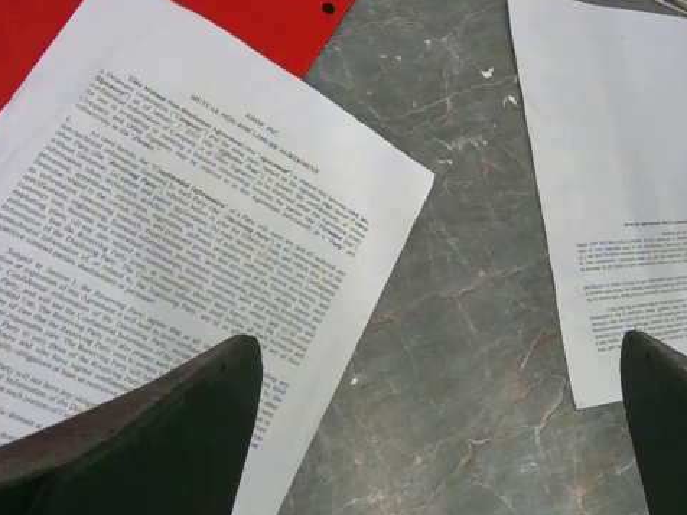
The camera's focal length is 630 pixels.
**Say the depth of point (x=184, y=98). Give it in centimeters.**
34.9 cm

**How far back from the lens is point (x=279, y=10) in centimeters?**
36.9 cm

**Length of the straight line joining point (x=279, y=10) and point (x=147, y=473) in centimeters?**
32.3 cm

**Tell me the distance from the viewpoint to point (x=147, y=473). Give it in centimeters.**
9.6 cm

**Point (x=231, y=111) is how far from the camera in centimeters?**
35.5 cm

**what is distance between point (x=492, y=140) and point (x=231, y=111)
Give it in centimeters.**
16.9 cm

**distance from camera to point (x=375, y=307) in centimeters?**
36.5 cm

